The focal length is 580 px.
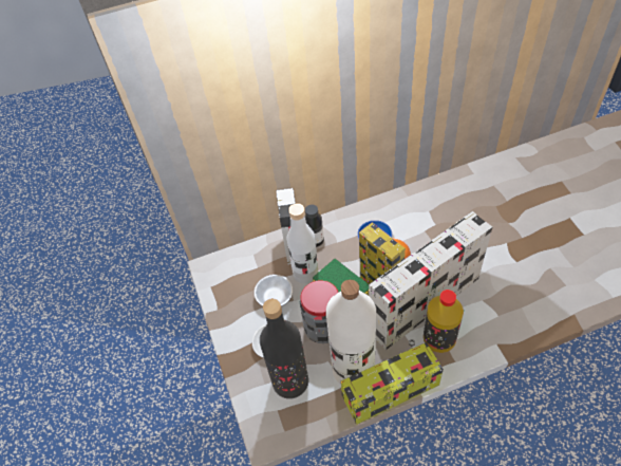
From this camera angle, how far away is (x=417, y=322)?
4.083ft

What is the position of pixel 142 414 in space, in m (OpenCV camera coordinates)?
(-0.594, 0.641, 2.059)

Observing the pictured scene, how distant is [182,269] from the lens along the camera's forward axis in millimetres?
2433

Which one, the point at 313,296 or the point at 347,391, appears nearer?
the point at 347,391

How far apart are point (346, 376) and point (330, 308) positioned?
199 millimetres

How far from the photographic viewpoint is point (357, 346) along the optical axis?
1037mm

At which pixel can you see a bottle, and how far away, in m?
[301,246], 1.235 m

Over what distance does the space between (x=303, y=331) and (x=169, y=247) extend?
138.1 centimetres

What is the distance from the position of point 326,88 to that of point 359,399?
0.786m

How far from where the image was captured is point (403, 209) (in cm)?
145.9

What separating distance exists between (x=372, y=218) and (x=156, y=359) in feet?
3.791

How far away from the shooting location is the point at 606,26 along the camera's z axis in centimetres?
169.8

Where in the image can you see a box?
(391,383)

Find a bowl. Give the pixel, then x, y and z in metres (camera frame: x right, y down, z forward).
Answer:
(274, 290), at (-0.083, 0.131, 1.338)

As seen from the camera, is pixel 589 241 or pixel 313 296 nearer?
pixel 313 296

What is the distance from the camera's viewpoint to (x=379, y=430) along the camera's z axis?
77.19 inches

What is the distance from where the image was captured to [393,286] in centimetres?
110.0

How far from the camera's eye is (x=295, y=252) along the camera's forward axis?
1.252 meters

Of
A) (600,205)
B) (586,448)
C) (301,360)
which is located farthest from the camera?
(586,448)

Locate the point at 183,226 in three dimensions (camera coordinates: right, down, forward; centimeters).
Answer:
(-36.1, -1.8, 165.7)
